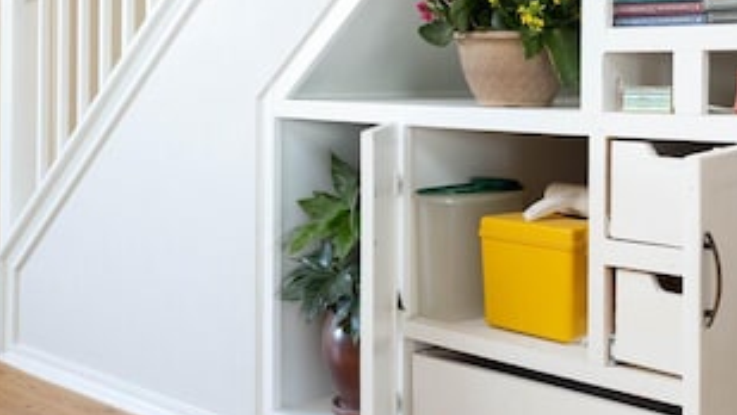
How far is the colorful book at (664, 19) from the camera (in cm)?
214.6
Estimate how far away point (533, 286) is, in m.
2.342
